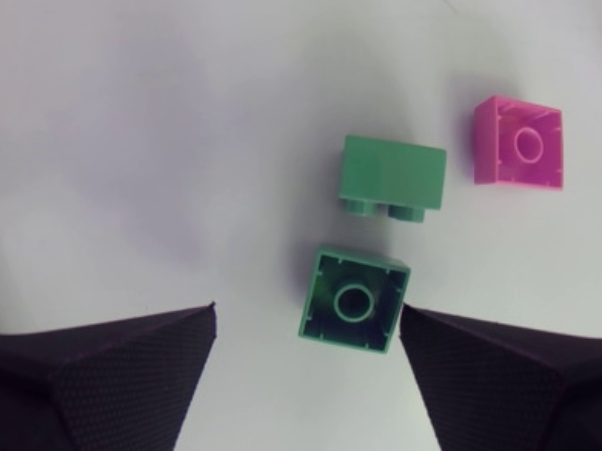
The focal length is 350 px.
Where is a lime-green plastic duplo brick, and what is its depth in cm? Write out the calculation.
Location: (393, 174)
Endpoints: (343, 173), (442, 186)
Span in the image = √((442 - 343)² + (186 - 173)²) = 100 px
Actual span ≈ 3.0 cm
Depth = focal length · actual span / span in the image = 350 · 3.0 / 100 = 10.5 cm
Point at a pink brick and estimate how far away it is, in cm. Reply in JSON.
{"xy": [516, 125], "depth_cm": 11.0}
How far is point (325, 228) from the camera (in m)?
0.134
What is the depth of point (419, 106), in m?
0.128
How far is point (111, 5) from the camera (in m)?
0.132
